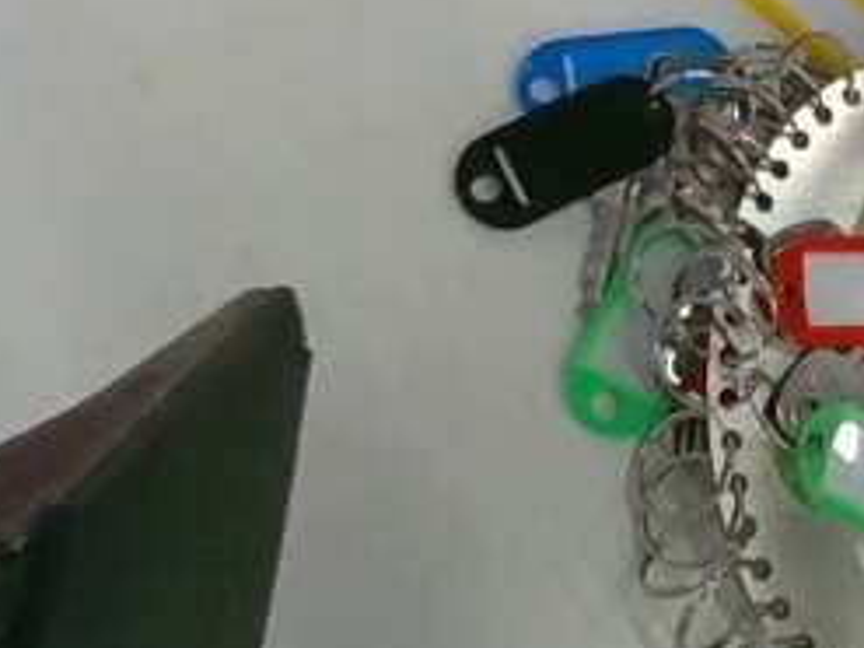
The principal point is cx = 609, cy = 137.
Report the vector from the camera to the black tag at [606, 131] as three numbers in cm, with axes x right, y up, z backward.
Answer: (-0.1, 0.1, -28.8)
